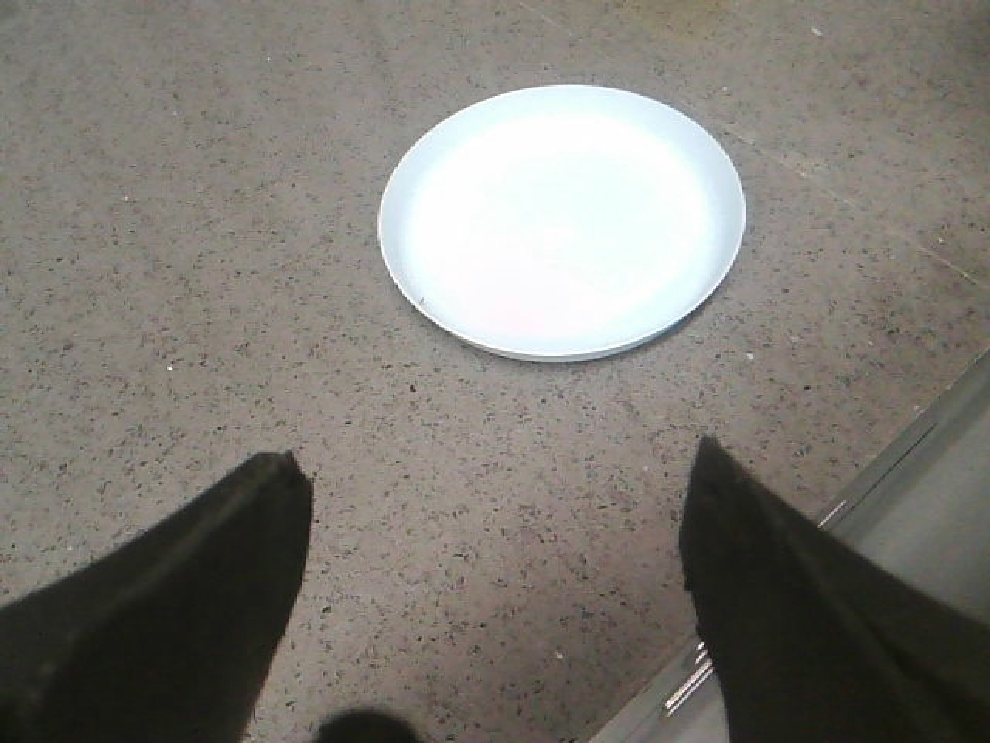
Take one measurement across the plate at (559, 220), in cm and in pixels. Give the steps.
Actual size ≈ 18.2 cm
Edge pixels: (379, 223), (744, 223)
Size in the image = 744 - 379 = 365 px
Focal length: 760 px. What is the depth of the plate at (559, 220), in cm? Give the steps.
Depth = focal length × actual size / size in the image = 760 × 18.2 / 365 = 37.9 cm
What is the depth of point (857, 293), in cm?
36.1
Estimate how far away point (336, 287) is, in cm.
39.4
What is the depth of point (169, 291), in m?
0.403
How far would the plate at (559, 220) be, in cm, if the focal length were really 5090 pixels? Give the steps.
Depth = focal length × actual size / size in the image = 5090 × 18.2 / 365 = 253.8 cm
